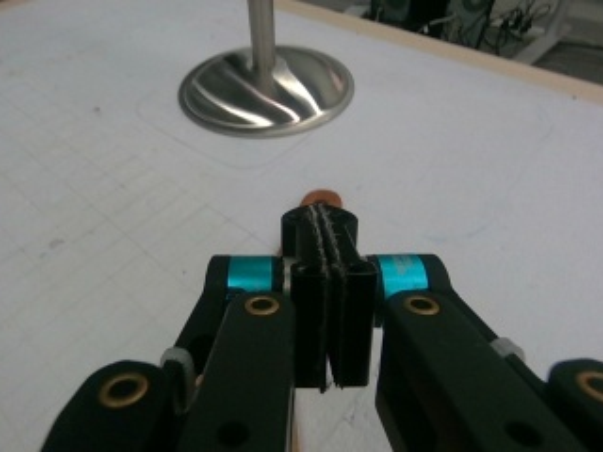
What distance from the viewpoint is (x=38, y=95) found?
0.345m

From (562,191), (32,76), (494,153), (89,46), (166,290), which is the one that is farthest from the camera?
(89,46)

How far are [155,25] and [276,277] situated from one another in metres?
0.458

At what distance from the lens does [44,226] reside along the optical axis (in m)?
0.239

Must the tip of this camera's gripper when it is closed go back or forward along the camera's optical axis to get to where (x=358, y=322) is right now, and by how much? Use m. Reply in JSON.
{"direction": "back", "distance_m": 0.038}

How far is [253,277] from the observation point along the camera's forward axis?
0.078 meters

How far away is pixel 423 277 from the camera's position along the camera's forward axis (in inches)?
3.11

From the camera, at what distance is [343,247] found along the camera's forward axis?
3.17 inches

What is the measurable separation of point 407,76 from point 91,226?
0.278 m

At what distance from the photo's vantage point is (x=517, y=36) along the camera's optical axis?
181.5 cm

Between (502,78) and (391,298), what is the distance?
34.8 centimetres

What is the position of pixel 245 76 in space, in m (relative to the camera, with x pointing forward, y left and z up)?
(0.346, 0.048, 0.128)

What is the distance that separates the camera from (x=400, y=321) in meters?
0.066

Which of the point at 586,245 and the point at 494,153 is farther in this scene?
the point at 494,153

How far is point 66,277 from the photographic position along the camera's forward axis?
215mm

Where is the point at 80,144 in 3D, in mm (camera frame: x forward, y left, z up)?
(296, 167, 62)

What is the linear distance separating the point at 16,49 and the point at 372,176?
0.402m

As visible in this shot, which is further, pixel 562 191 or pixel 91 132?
pixel 91 132

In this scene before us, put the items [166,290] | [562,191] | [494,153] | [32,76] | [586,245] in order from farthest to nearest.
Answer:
1. [32,76]
2. [494,153]
3. [562,191]
4. [586,245]
5. [166,290]

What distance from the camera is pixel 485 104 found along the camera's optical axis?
32.5 centimetres

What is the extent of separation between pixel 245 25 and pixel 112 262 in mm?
322

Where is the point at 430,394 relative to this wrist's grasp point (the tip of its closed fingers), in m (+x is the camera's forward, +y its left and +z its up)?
(-0.057, -0.016, -0.016)

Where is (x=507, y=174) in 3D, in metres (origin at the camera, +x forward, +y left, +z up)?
(0.271, -0.131, 0.033)

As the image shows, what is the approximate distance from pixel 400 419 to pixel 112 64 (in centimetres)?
41.4

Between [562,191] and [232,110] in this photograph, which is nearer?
[562,191]

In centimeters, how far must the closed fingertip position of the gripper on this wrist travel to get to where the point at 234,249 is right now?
12.3

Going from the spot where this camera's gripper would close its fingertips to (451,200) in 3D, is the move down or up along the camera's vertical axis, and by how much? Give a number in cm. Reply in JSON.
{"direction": "up", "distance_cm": 2.2}
